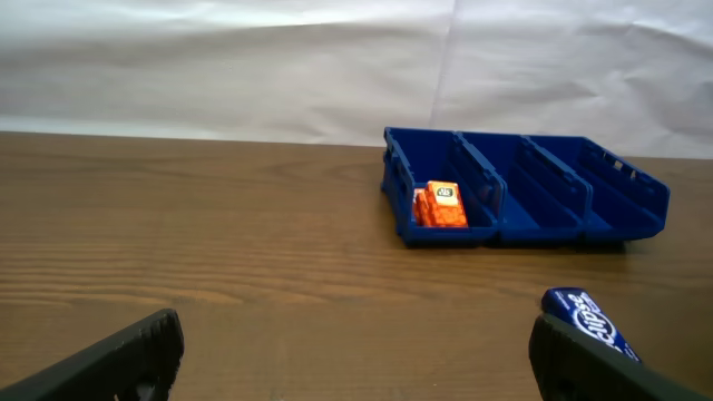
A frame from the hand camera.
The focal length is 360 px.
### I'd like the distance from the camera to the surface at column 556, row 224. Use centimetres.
The camera is 41.9 centimetres from the surface at column 556, row 224.

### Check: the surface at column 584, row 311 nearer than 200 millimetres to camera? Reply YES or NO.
NO

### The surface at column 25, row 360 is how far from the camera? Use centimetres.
Roughly 25.4 centimetres from the viewpoint.

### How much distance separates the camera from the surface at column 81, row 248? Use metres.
Its depth is about 0.352 metres.

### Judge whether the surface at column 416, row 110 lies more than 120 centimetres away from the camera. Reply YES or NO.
NO

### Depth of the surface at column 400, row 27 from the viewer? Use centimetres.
Roughly 52.4 centimetres.

